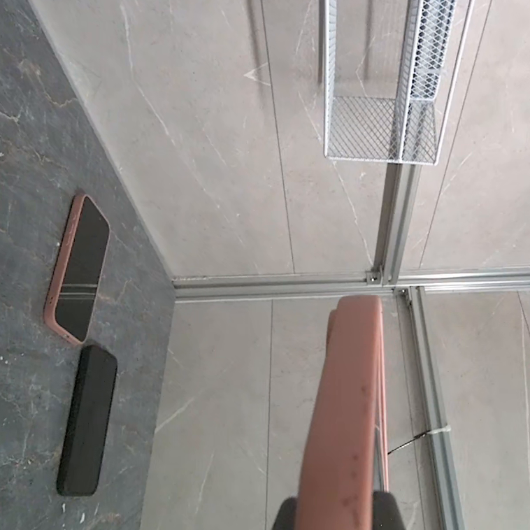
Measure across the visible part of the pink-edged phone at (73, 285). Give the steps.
Actual size ≈ 15.2 cm
Edge pixels: (61, 336), (95, 203)
Apparent size = √((95 − 61)² + (336 − 203)²) = 137 px
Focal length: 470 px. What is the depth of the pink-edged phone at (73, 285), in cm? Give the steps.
Depth = focal length × actual size ÷ apparent size = 470 × 15.2 ÷ 137 = 52.1 cm
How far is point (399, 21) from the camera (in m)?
0.531
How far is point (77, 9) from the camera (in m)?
0.496
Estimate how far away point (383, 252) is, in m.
0.894
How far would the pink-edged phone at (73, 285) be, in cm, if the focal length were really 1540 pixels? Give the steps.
Depth = focal length × actual size ÷ apparent size = 1540 × 15.2 ÷ 137 = 170.9 cm
